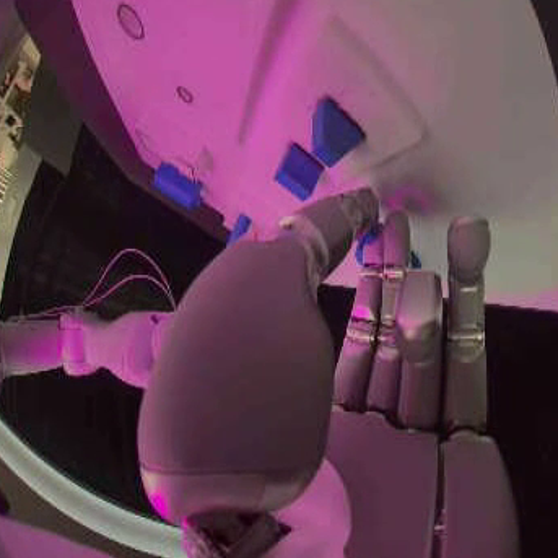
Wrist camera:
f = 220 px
[INFO] the spot at pixel (433, 111) camera distance: 59mm
[INFO] distance from camera to the spot at pixel (318, 36): 60mm
[INFO] closer to camera (the spot at pixel (401, 163) vs the spot at pixel (217, 122)): the spot at pixel (401, 163)
[INFO] the spot at pixel (189, 111) range from camera: 133mm
[INFO] the spot at pixel (285, 95) distance to camera: 89mm
